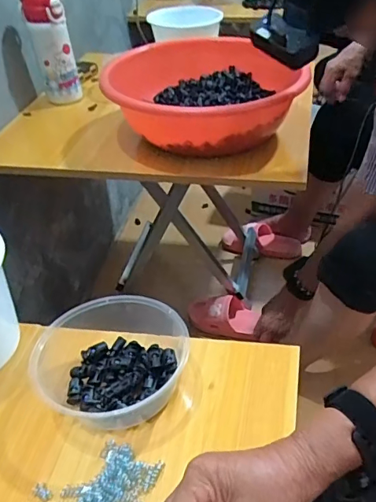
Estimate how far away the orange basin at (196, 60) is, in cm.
81.5
